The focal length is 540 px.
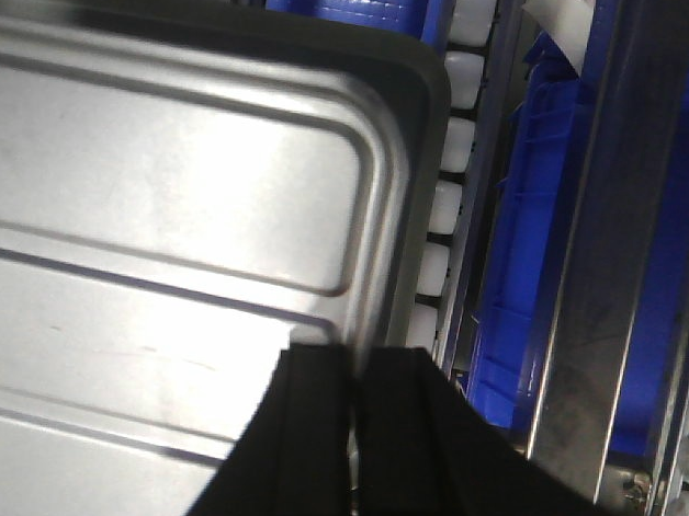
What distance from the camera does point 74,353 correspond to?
0.14 m

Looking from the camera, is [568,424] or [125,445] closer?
[125,445]

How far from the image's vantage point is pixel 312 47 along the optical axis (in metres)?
0.12

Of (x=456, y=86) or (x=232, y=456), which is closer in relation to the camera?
(x=232, y=456)

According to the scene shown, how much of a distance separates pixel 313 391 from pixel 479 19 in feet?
0.84

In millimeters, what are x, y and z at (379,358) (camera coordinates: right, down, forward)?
(7, 20, 110)

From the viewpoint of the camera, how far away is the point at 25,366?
0.14 metres

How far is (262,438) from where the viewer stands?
85mm

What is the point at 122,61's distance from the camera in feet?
0.41

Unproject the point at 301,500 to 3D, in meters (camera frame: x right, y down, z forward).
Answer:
(-0.006, 0.031, 0.072)

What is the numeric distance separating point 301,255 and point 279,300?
1.3 centimetres

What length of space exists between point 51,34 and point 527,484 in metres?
0.13

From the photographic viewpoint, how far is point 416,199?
128mm

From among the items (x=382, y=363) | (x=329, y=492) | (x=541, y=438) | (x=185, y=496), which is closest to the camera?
(x=329, y=492)

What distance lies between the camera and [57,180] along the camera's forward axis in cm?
13.5

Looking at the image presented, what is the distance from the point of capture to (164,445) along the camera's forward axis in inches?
5.69

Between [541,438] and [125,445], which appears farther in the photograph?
[541,438]

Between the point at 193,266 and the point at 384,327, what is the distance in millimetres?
50

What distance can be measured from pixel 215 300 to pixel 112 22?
69mm

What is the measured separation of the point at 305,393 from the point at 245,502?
0.03m

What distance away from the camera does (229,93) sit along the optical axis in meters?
0.13

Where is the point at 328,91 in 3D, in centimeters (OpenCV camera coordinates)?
(-0.4, -3.8, 12.4)

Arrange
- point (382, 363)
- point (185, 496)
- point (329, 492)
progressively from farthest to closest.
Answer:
point (185, 496) > point (382, 363) > point (329, 492)
